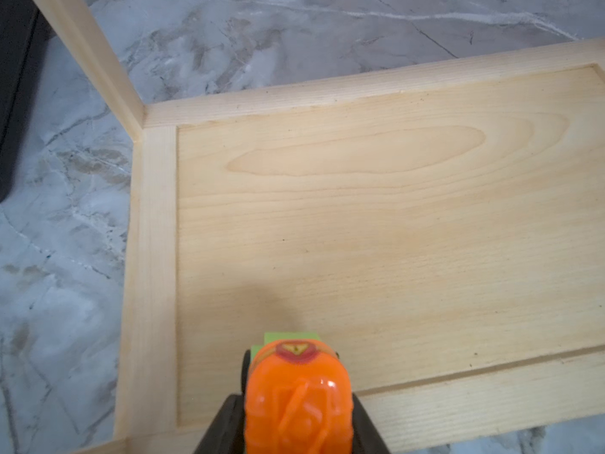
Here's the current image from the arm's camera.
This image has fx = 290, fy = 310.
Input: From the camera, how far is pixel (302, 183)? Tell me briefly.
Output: It's about 0.151m away.
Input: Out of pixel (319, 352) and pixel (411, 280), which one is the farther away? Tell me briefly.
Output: Pixel (411, 280) is the more distant one.
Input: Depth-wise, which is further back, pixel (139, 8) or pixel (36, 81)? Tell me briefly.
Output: Pixel (139, 8) sits farther back.
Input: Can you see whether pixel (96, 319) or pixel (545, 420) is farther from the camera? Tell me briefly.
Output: Pixel (96, 319), by depth.
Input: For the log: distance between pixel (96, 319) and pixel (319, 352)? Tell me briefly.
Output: approx 0.133m
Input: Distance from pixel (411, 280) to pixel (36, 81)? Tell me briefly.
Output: Estimated: 0.293m.
